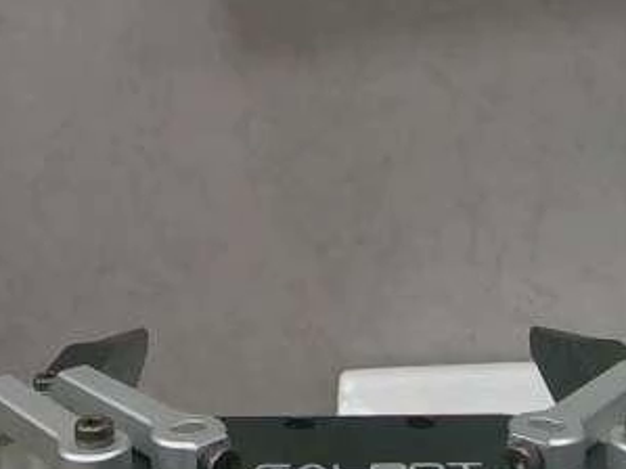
> I want to know how far point (74, 269) is from the camera.
63.9 centimeters
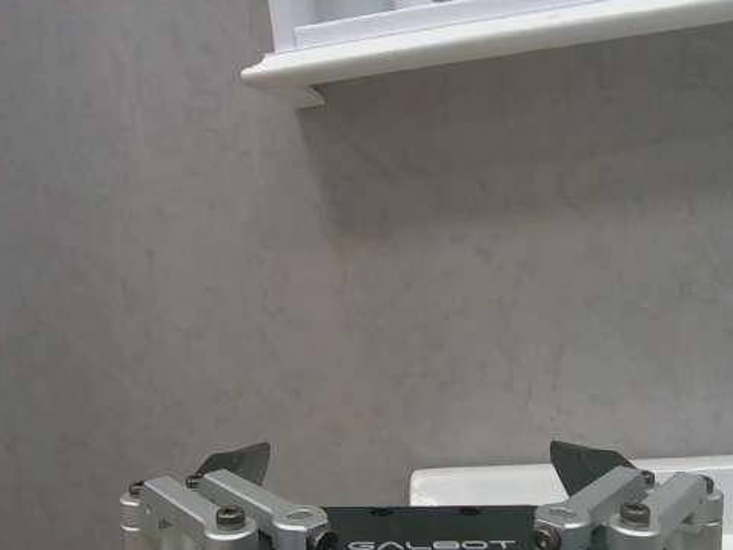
> I want to know how far point (57, 432) is from the camera.
67.3 centimeters
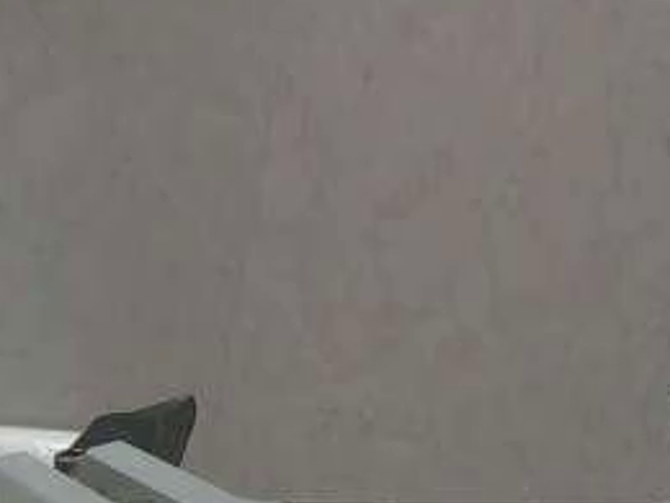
> I want to know how far point (645, 248) is from the camera.
73.8 centimeters
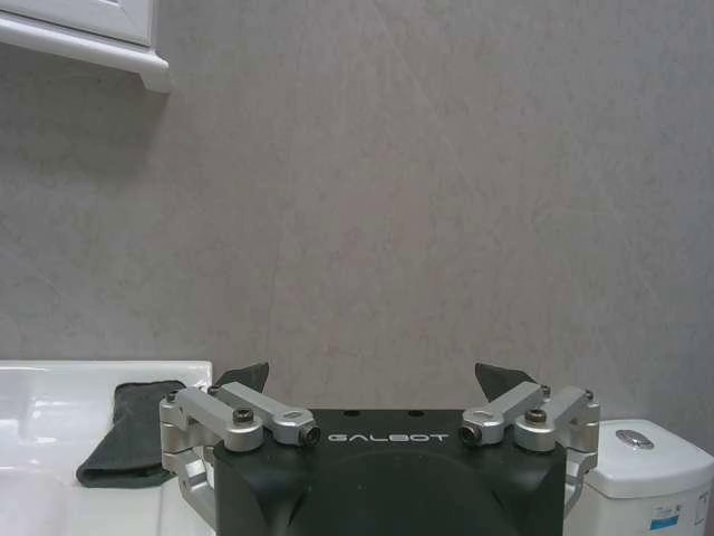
> I want to know how far point (562, 91) is from the camera.
75.6 centimeters
